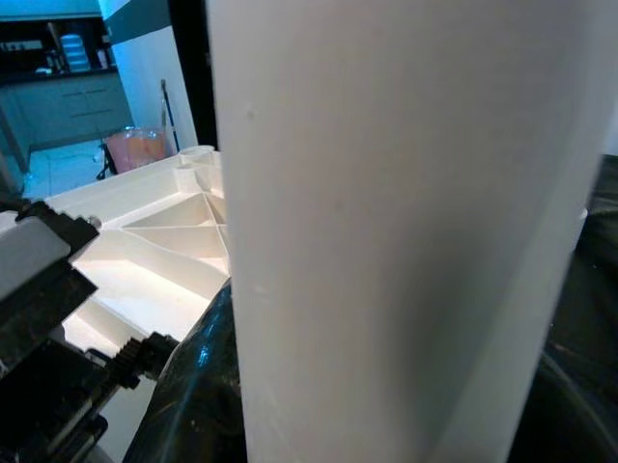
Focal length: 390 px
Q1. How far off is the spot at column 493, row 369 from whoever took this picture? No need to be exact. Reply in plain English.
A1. The spot at column 493, row 369 appears at a camera distance of 6 cm.

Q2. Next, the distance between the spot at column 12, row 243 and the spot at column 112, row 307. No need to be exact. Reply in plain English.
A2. Going straight from the spot at column 12, row 243 to the spot at column 112, row 307 covers 20 cm.

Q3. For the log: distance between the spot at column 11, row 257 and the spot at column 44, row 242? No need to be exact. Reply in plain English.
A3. The estimated distance from the spot at column 44, row 242 to the spot at column 11, row 257 is 1 cm.

